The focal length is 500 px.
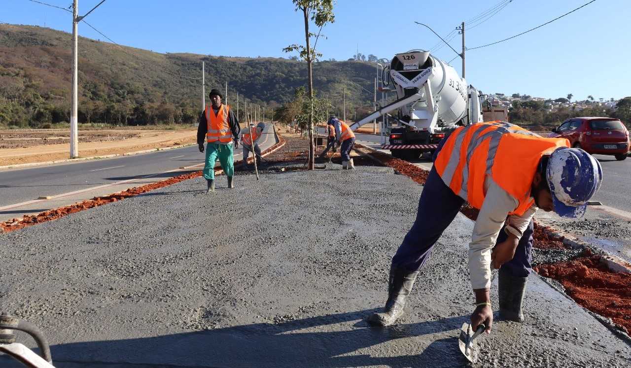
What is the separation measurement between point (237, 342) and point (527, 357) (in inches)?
64.1

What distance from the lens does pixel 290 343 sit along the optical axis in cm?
293

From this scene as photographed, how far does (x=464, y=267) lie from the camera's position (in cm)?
438

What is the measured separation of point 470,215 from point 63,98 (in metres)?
84.1

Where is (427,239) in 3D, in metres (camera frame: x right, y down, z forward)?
(0.70, 0.35, 3.12)

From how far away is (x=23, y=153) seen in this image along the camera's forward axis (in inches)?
883

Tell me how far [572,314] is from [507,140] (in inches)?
63.4

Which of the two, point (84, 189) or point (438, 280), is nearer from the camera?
point (438, 280)

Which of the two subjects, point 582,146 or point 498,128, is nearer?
point 498,128

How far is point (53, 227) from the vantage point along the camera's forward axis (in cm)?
596

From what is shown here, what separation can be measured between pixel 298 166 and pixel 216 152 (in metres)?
5.39

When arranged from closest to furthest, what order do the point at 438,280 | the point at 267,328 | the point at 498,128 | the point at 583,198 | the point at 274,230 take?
1. the point at 583,198
2. the point at 498,128
3. the point at 267,328
4. the point at 438,280
5. the point at 274,230

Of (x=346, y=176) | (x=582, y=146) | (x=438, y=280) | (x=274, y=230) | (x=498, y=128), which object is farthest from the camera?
(x=582, y=146)

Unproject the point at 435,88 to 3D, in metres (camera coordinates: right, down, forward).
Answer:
(3.82, -3.04, 15.95)

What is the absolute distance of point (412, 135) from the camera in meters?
16.5

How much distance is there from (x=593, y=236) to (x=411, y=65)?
423 inches

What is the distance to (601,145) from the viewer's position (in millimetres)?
16484

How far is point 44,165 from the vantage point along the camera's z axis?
672 inches

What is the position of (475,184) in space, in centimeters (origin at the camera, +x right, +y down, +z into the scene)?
(84, 0, 261)

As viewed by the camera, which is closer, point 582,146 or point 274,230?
point 274,230

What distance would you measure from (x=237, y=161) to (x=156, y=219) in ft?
32.1

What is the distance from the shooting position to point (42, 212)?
7125 millimetres

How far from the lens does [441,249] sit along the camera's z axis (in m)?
4.97
